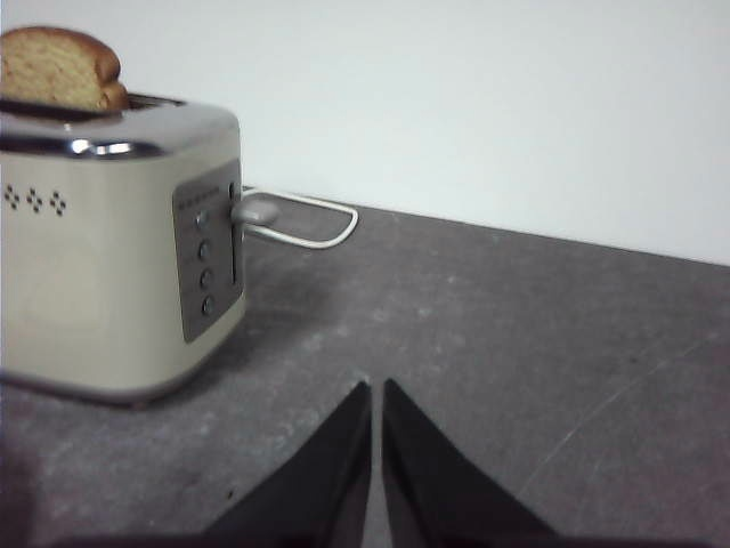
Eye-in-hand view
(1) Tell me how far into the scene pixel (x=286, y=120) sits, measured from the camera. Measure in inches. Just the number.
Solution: 28.5
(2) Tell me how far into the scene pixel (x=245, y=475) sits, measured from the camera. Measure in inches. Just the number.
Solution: 12.0
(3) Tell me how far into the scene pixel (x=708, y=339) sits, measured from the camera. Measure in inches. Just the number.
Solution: 19.5
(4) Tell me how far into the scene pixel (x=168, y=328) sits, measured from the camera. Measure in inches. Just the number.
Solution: 12.7
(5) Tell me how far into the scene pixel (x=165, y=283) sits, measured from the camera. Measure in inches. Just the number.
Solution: 12.3
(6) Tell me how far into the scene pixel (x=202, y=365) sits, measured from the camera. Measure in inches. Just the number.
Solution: 14.6
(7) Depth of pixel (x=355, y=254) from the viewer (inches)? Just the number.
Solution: 23.9
